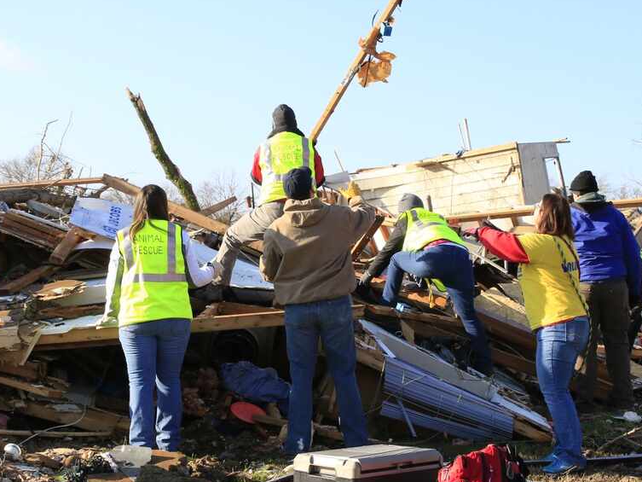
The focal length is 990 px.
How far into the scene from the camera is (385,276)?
9567 mm

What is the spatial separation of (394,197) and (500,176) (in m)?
2.02

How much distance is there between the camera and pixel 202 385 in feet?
26.4

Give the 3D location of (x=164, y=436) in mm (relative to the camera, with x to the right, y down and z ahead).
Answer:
(-1097, 1373, 6878)

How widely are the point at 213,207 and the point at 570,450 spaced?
6814 millimetres

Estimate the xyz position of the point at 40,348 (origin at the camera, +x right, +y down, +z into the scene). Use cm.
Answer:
(-220, 84, 766)

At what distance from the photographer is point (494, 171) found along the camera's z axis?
15675 mm

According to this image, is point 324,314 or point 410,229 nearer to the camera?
point 324,314

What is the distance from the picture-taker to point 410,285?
410 inches

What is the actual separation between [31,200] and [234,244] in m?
3.67

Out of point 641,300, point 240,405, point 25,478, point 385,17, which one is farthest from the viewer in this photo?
point 385,17

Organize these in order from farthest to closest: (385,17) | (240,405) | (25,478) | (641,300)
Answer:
1. (385,17)
2. (641,300)
3. (240,405)
4. (25,478)

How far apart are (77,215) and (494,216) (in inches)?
241

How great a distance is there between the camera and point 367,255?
1270 cm

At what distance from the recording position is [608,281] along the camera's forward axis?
29.4ft

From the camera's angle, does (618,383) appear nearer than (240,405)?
No

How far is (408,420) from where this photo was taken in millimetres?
7933

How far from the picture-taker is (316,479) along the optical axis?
16.1 ft

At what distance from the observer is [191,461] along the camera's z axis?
6.52 meters

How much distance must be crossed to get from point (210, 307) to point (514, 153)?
8.47 meters

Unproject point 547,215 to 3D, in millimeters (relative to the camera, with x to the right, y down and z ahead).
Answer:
(1547, -174, 6782)

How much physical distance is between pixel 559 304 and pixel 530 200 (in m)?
8.81

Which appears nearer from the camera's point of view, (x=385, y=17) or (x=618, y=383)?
(x=618, y=383)
